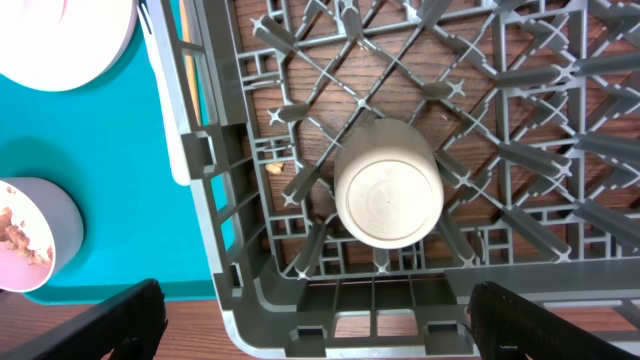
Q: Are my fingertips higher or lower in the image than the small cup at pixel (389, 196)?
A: Lower.
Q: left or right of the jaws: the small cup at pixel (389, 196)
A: Right.
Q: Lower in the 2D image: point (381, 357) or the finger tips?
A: Point (381, 357).
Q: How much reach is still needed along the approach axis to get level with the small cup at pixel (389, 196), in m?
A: Approx. 0.079 m.
